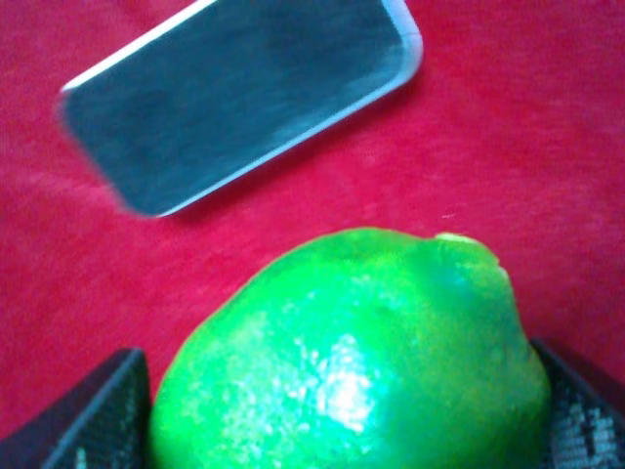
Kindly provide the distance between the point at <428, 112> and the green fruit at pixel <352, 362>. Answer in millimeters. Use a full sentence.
The vector from the point at <428, 112> to the green fruit at pixel <352, 362> has a length of 183 millimeters.

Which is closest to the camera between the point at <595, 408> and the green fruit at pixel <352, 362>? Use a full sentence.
Between the point at <595, 408> and the green fruit at pixel <352, 362>, the one that comes first in depth is the green fruit at pixel <352, 362>.

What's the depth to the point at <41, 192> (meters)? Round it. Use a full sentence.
The range from the camera to the point at <41, 192> is 0.25 meters.

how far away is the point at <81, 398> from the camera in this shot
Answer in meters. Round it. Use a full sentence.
From the lens, the point at <81, 398> is about 0.09 meters away.

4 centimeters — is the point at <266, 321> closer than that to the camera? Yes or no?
No.

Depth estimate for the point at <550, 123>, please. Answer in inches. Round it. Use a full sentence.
The point at <550, 123> sits 10 inches from the camera.

